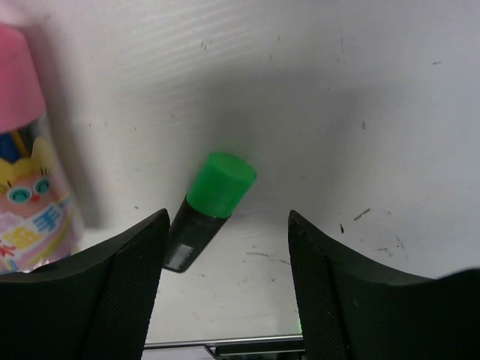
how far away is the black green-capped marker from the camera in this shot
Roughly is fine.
0.15 m
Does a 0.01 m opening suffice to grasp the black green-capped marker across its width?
Nope
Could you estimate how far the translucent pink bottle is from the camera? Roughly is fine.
0.14 m
